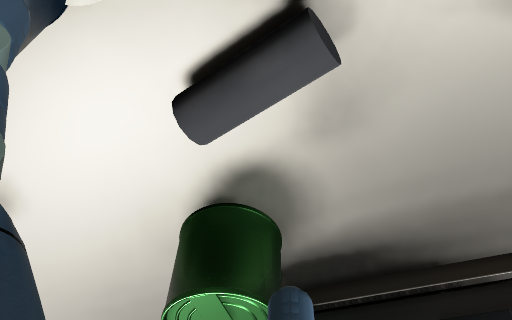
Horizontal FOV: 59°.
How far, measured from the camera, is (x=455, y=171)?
0.24 m

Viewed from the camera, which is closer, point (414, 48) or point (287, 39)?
point (287, 39)

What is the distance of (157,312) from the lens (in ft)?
1.06

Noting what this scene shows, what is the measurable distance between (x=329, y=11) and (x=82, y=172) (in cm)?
15.3

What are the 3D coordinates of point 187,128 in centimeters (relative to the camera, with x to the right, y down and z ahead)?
(-2.9, -1.4, 19.5)

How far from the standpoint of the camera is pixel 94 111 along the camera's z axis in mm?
221

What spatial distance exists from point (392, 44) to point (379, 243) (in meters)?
0.13

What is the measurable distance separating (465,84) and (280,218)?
120mm

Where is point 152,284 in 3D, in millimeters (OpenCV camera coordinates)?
(-69, 83, 305)

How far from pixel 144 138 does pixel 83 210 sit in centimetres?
6.8

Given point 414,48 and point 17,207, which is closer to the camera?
point 414,48

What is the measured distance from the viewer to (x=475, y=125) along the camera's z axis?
21.9 centimetres

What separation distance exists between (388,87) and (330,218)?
3.43 inches

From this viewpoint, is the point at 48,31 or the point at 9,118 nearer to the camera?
the point at 48,31

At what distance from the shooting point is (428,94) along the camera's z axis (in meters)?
0.21

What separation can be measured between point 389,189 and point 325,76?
0.258 feet

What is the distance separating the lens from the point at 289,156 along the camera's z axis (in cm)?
23.4

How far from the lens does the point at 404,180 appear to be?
24.2cm

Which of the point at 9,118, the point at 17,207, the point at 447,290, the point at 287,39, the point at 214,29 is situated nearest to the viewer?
the point at 287,39

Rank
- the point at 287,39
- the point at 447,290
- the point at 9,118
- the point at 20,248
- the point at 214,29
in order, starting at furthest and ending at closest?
the point at 447,290 → the point at 9,118 → the point at 214,29 → the point at 287,39 → the point at 20,248

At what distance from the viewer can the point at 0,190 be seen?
25.6 centimetres

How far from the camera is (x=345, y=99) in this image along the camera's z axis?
21.3cm

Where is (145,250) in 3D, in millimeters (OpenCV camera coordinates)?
(-69, 56, 284)
